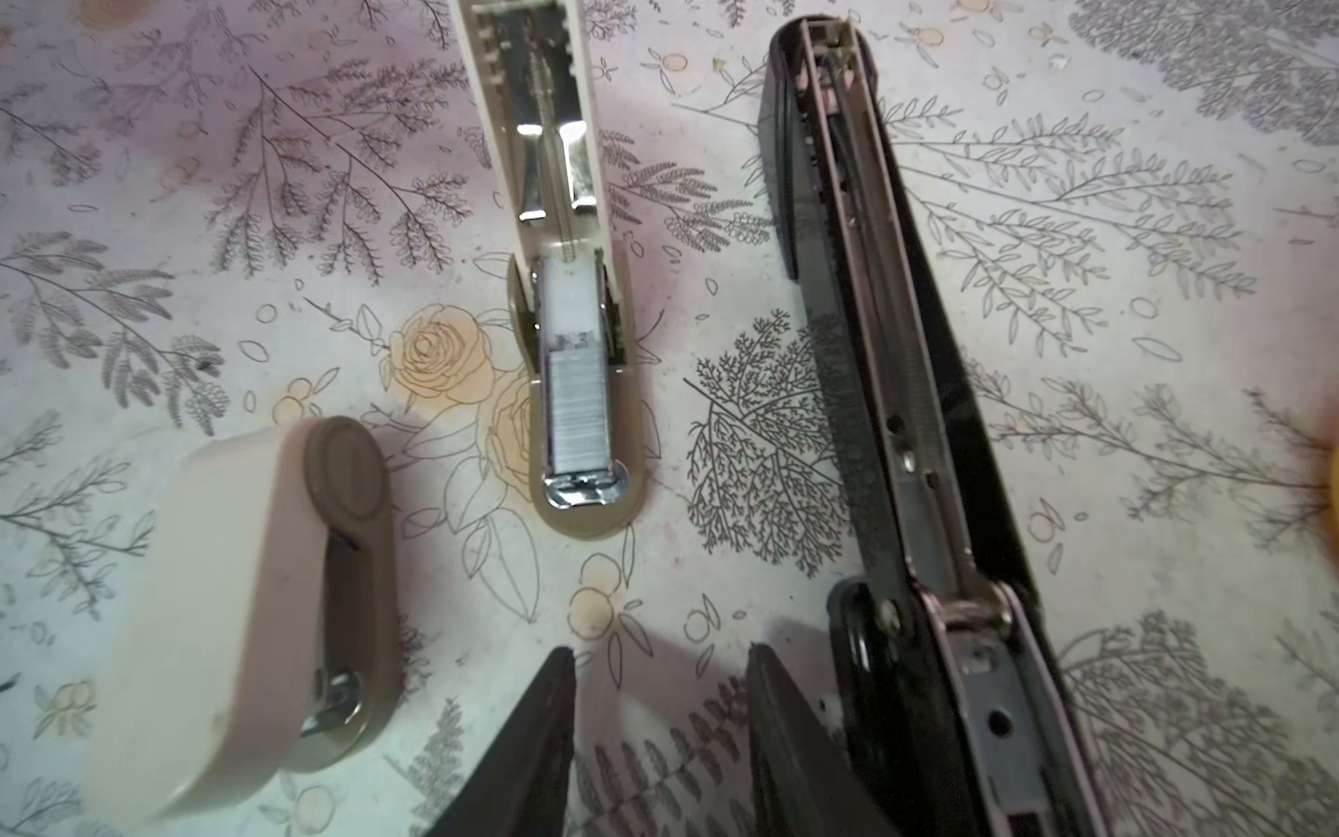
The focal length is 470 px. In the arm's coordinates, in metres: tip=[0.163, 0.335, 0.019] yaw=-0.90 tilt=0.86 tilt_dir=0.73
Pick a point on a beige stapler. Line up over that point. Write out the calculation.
Beige stapler: pixel (586, 518)
Going straight down, the gripper lands at: (659, 669)
Offset right in the picture ≈ -0.015 m
Offset up in the picture ≈ 0.029 m
Picture right, in the arm's axes = (cos(yaw), sin(yaw)) = (cos(-0.90), sin(-0.90)) = (0.622, -0.783)
Picture up, in the arm's axes = (-sin(yaw), cos(yaw)) = (0.783, 0.622)
Move = offset right · picture right + offset up · picture up = -0.015 · (0.622, -0.783) + 0.029 · (0.783, 0.622) = (0.013, 0.030) m
Target = tip + move = (0.163, 0.335) + (0.013, 0.030) = (0.176, 0.365) m
Distance to move = √(0.013² + 0.030²) = 0.033 m
Already lined up (within 0.02 m)? 0.033 ≥ 0.02, so no
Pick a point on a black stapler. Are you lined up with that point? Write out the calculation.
Black stapler: pixel (869, 363)
Going straight down, the gripper lands at: (659, 669)
Offset right in the picture ≈ 0.046 m
Offset up in the picture ≈ 0.055 m
Picture right, in the arm's axes = (cos(yaw), sin(yaw)) = (cos(-0.90), sin(-0.90)) = (0.622, -0.783)
Picture up, in the arm's axes = (-sin(yaw), cos(yaw)) = (0.783, 0.622)
Move = offset right · picture right + offset up · picture up = 0.046 · (0.622, -0.783) + 0.055 · (0.783, 0.622) = (0.072, -0.002) m
Target = tip + move = (0.163, 0.335) + (0.072, -0.002) = (0.235, 0.333) m
Distance to move = √(0.072² + (-0.002)²) = 0.072 m
Lined up (within 0.02 m)? 0.072 ≥ 0.02, so no
